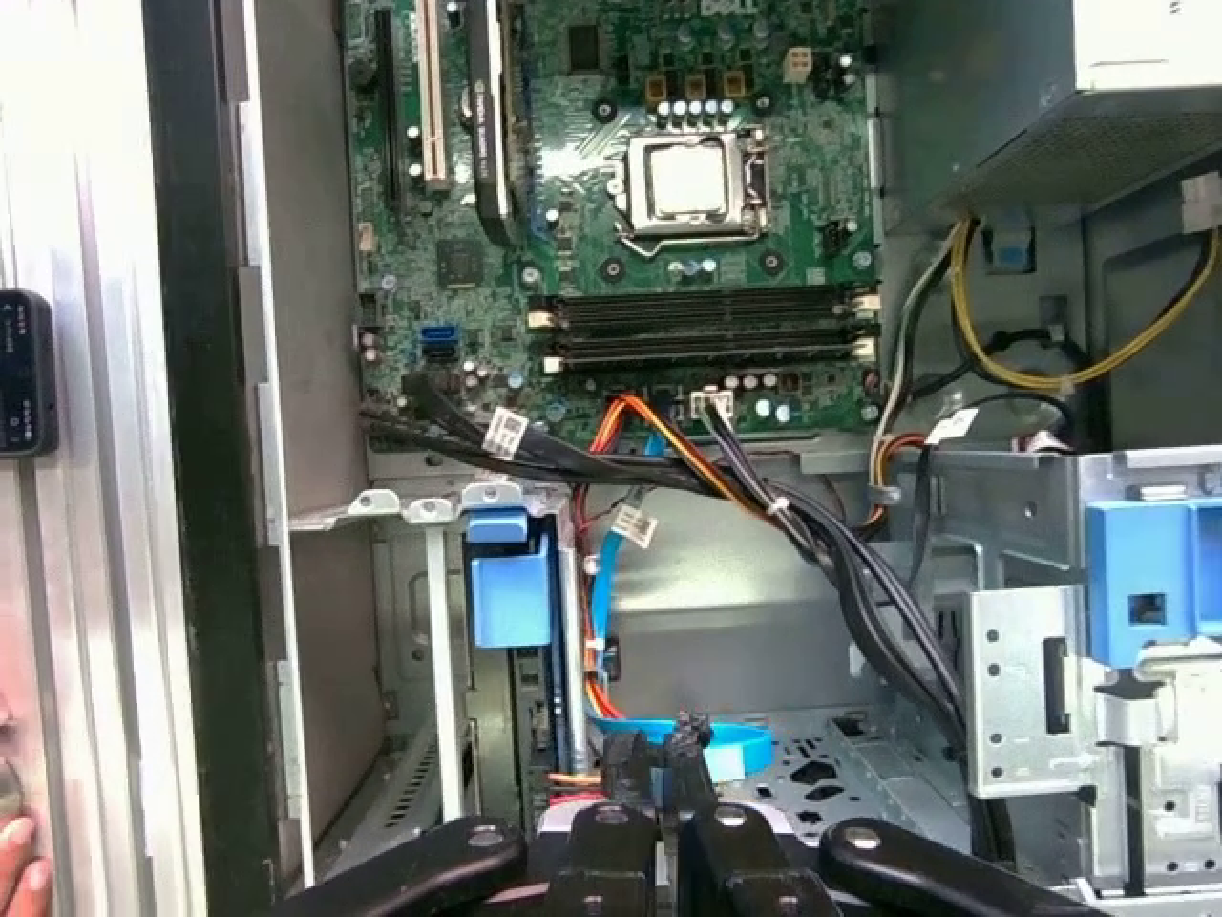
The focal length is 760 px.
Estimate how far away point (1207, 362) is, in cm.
29.5
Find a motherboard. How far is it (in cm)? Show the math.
Position in the image: (613, 195)
Opposite edges: (356, 222), (873, 222)
Size in pixels = 873 - 356 = 517 px
Actual size ~ 24.3 cm
Depth = focal length * actual size / size in pixels = 760 * 24.3 / 517 = 35.7 cm
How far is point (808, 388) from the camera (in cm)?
35.8
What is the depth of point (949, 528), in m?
0.295
